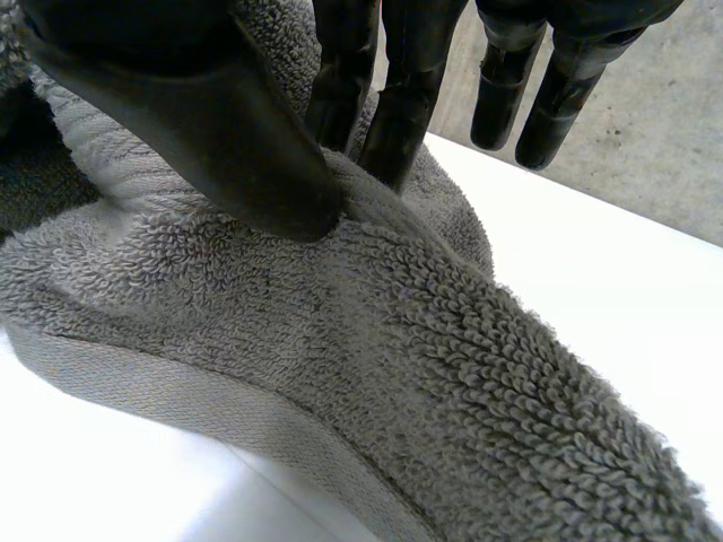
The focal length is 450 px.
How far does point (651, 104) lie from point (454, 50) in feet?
0.792

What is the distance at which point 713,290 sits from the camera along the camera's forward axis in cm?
37.9

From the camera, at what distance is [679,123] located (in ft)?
1.577

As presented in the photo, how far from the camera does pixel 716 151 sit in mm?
472

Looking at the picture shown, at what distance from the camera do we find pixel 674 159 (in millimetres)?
493

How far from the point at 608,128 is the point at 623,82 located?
4.9 centimetres

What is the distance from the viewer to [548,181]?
54.9 cm

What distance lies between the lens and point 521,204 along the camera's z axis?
451 millimetres

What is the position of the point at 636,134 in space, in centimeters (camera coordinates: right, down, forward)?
(31.9, -15.2, 50.5)

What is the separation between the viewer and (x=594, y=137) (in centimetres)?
52.7

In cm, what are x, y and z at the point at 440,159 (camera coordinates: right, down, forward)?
(9.6, -12.6, 52.1)

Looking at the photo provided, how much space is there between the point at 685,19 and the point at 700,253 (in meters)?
0.241

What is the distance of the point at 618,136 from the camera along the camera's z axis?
0.515m

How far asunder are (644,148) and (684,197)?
70mm

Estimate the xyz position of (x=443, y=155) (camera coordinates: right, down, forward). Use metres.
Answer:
(0.105, -0.137, 0.544)

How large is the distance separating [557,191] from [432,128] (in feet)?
0.659

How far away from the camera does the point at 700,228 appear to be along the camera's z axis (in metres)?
0.499
